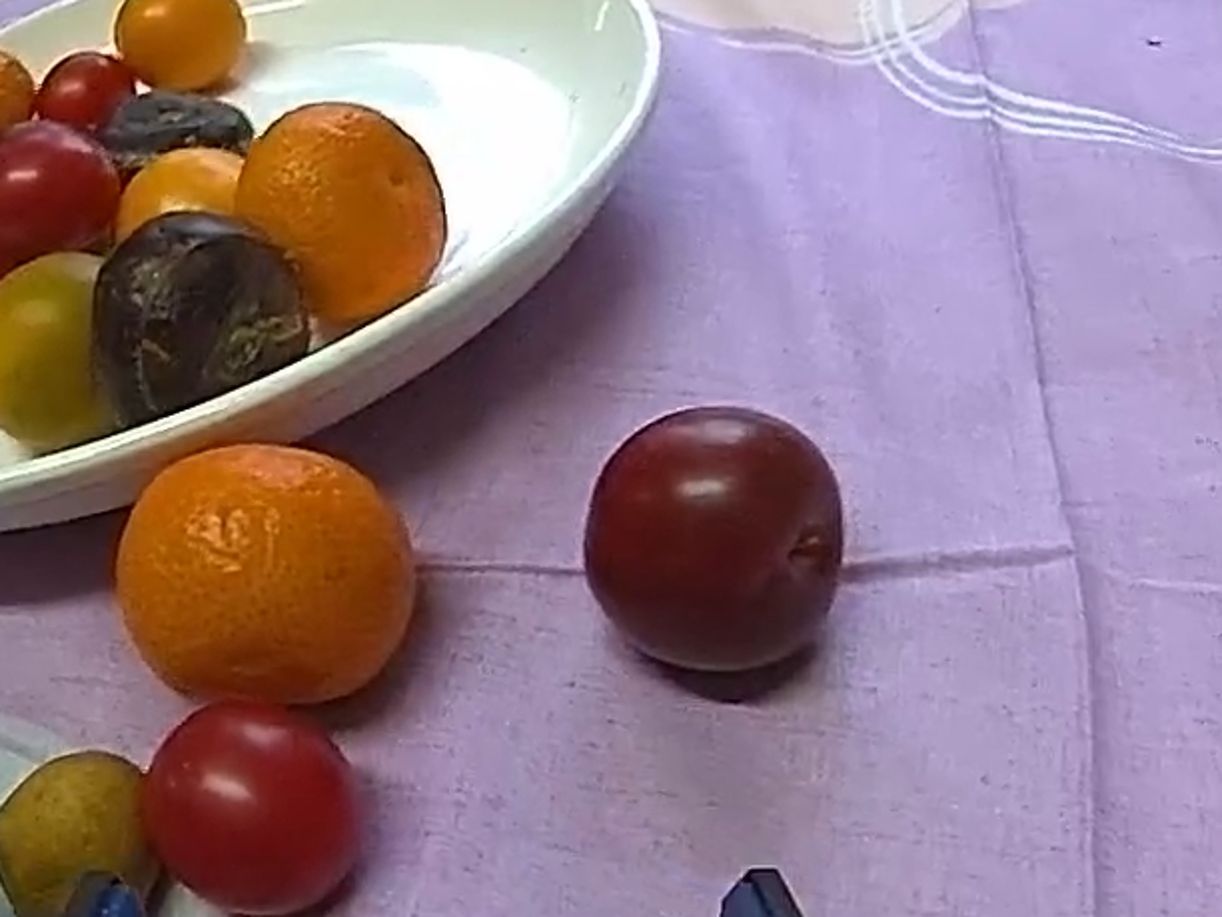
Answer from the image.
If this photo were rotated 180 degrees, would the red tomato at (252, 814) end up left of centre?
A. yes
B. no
B
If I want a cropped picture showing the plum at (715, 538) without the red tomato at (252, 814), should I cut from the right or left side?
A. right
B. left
B
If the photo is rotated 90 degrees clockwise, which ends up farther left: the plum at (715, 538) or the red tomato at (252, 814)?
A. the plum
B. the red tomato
B
